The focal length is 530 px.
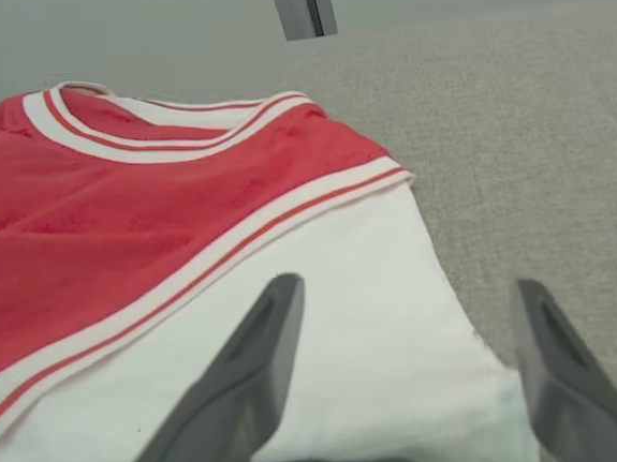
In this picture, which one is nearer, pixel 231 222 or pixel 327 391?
pixel 327 391

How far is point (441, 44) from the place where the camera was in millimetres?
307

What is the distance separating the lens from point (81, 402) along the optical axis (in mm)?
152

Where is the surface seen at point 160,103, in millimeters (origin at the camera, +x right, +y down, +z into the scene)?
(-77, -67, 302)

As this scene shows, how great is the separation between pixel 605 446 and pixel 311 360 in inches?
3.59

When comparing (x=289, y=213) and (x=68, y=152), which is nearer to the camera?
(x=289, y=213)

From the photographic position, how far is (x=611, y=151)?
18.7 centimetres

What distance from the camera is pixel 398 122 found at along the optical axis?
9.43 inches

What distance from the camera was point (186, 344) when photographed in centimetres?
16.0

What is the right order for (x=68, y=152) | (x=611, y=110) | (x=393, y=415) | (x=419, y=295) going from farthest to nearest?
(x=68, y=152) > (x=611, y=110) > (x=419, y=295) > (x=393, y=415)

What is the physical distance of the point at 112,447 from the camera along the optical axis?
140 mm

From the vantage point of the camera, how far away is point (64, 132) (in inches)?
10.47

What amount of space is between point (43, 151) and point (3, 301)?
86 mm

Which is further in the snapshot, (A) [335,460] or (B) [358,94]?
(B) [358,94]

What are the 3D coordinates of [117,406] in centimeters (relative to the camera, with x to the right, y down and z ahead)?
(-5.0, 4.7, 14.8)

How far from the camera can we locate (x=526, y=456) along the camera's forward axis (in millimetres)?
113

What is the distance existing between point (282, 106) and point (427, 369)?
15.3 cm

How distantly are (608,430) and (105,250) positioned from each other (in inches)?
6.42

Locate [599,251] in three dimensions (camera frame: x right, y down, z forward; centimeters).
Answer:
(9.2, 0.6, 15.3)

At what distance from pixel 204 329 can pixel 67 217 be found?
0.070 m

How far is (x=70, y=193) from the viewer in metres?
0.217

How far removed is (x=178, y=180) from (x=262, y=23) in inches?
20.08

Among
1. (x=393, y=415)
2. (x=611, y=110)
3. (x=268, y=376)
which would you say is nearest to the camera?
(x=268, y=376)
